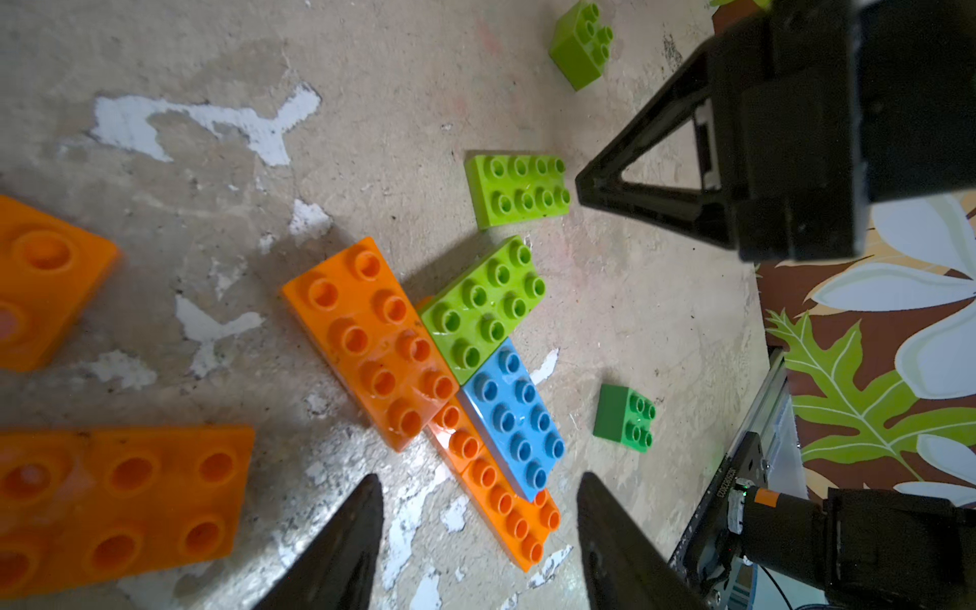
[request] Operator here: in the gripper camera, should I jog up or down to aim at the lime green brick at pixel x=476, y=312?
[reply] That's a move up.
[request] Distance-wise, which is closer to the fingertips: the orange brick at pixel x=120, y=502 or the blue brick at pixel x=499, y=399?
[reply] closer: the blue brick
[request] Depth to the lime green brick at pixel x=476, y=312, please. In m, please.
[reply] 0.144 m or so.
